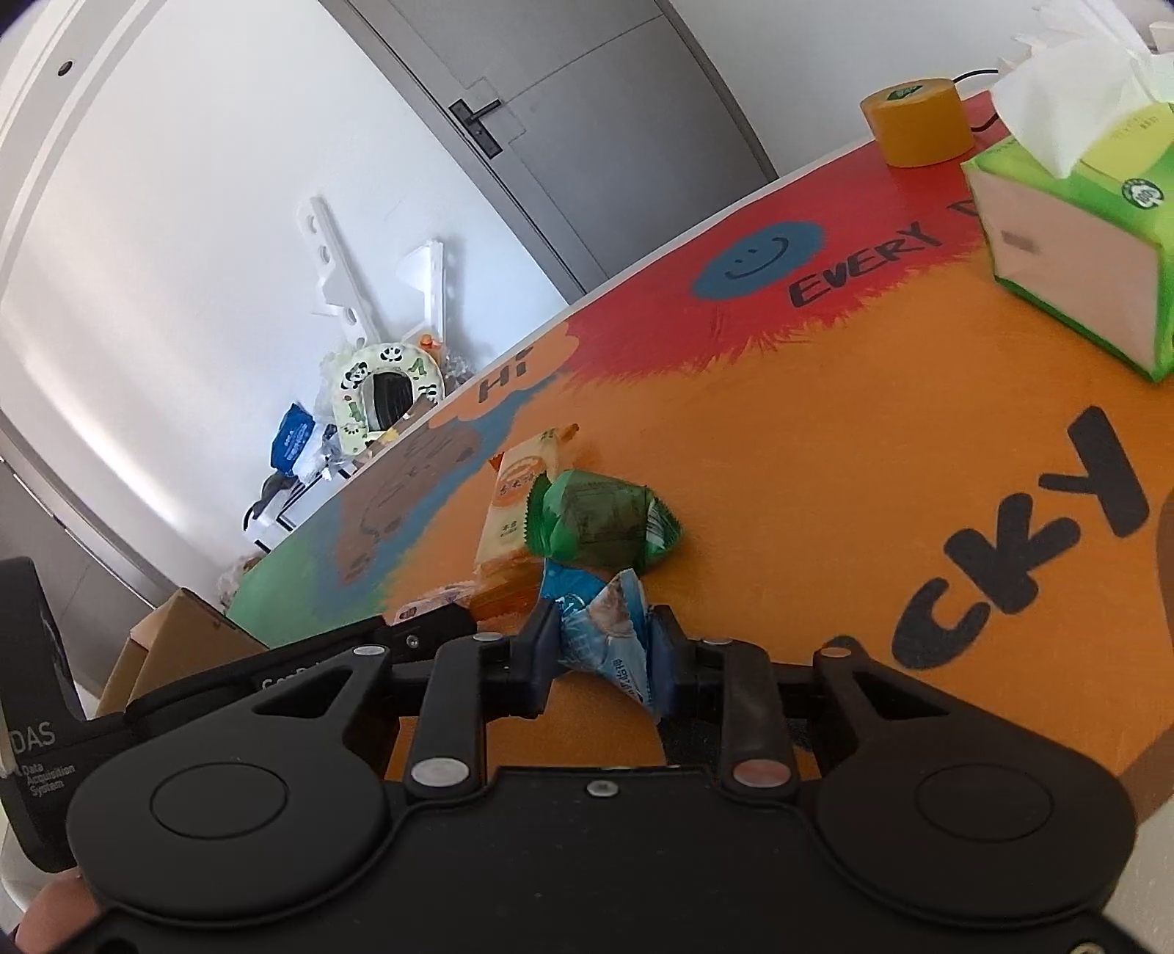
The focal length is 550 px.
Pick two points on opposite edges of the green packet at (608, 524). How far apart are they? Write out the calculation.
Physical size ≈ 5.4 cm
Edges: (527, 506), (677, 541)
Size in pixels = sqrt((677 - 527)^2 + (541 - 506)^2) = 154 px
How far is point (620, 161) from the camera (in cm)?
153.4
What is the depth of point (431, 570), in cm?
29.1
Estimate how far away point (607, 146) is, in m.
1.50
